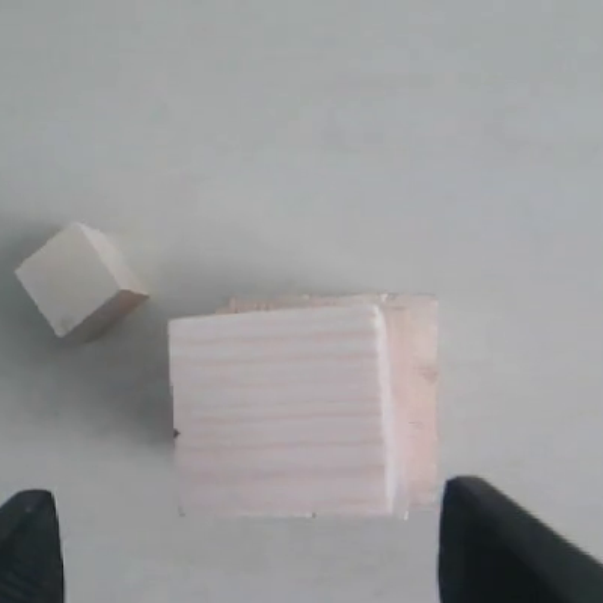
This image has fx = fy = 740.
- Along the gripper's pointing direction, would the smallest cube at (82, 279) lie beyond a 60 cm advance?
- No
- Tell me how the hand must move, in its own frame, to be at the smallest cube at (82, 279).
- You'd move 2.8 in to the left, 1.0 in down and 9.3 in forward.
